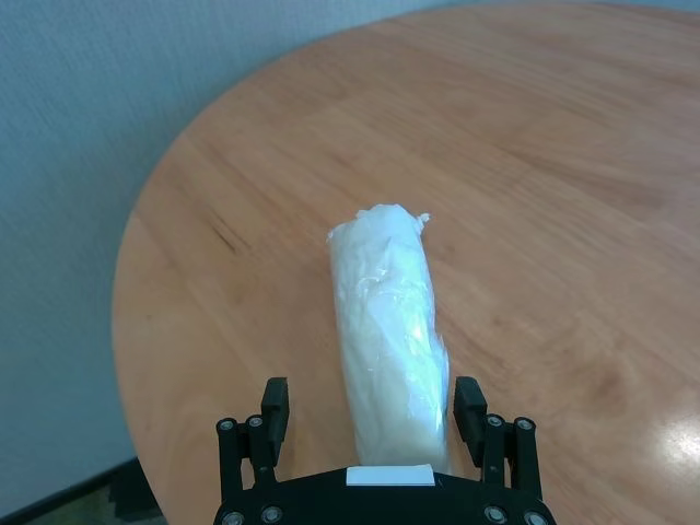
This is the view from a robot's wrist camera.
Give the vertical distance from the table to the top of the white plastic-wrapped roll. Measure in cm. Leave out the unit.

4.5

